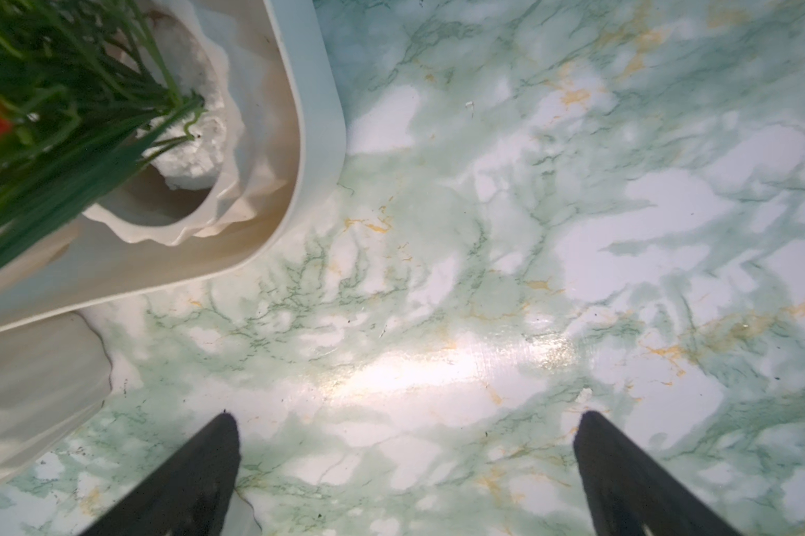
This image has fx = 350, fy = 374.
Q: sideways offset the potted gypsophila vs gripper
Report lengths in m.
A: left: 0.078
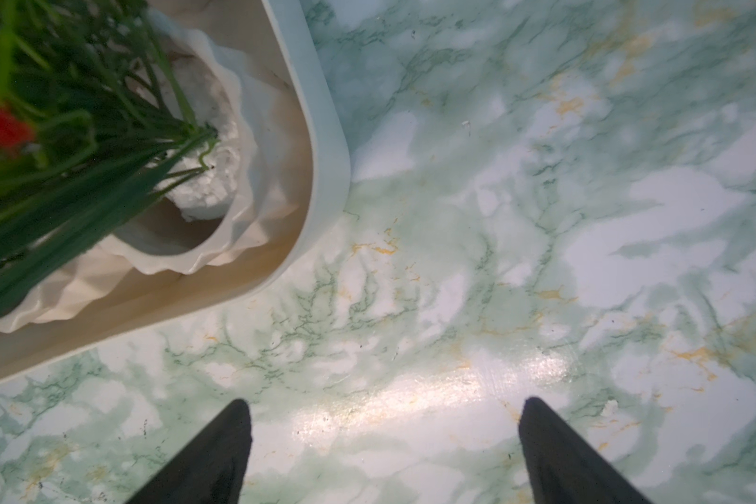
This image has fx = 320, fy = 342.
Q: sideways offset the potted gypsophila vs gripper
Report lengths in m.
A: left: 0.072
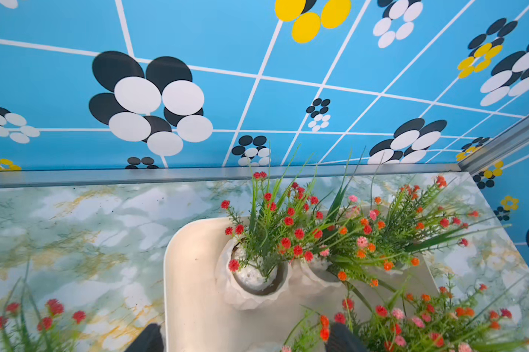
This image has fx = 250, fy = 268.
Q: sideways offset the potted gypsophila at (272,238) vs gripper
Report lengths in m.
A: right: 0.034
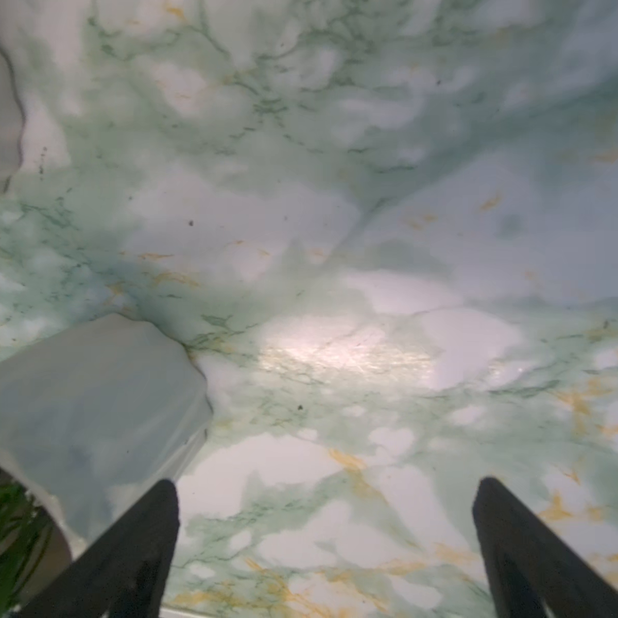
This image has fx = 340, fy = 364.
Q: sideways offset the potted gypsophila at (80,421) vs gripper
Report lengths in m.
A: left: 0.089
